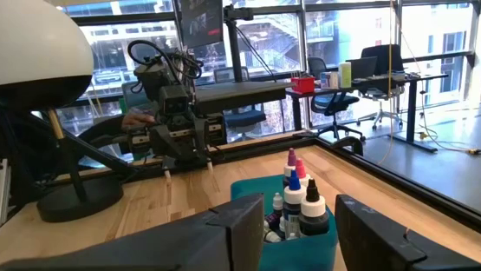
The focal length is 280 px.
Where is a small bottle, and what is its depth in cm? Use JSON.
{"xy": [312, 218], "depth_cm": 31.2}
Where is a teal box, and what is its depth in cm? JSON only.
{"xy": [297, 261], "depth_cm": 31.2}
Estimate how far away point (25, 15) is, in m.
0.462
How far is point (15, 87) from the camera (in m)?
0.459
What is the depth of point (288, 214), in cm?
34.2
